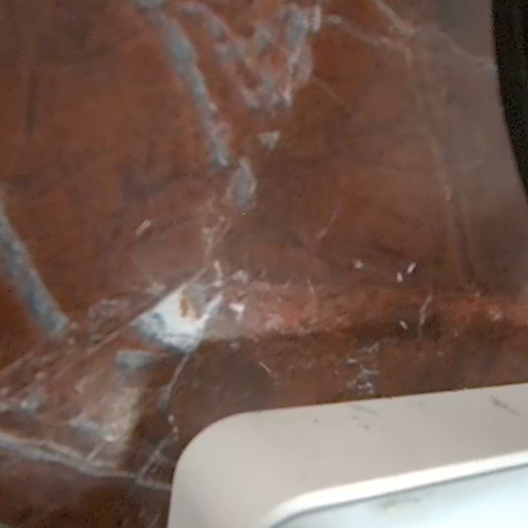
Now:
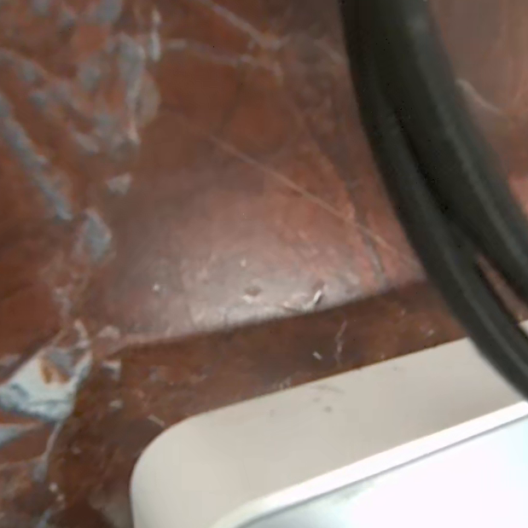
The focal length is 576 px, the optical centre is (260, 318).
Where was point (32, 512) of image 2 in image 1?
[150, 440]
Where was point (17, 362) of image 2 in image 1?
[162, 293]
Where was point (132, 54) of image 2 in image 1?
[298, 23]
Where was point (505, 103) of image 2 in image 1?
out of view
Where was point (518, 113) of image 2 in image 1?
out of view
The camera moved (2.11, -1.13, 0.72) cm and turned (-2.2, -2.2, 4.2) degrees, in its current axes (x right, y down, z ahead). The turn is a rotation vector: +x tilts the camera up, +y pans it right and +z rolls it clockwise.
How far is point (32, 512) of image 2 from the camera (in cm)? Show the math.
In image 1: (150, 440)
Lens distortion: small, but non-square pixels can throw off triangulation
Estimated depth ≈ 8.5 cm
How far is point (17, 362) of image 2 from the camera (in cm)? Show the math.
In image 1: (162, 293)
Lens distortion: small
With the camera's turn undone = (162, 293) rotated by (2.2, 2.2, -4.2) degrees = (182, 277)
Parallax in x = 182 - 17 = 165 px
Pixels from centre = 182 - 260 = -78 px
Depth = (focal length · move right - pixels from centre · move ahead) / parallax = (576 · 2.11 - (-78) · 0.72) / 165 = (1215.36 - (-56.16)) / 165 = 1271.52 / 165 = 7.7 cm
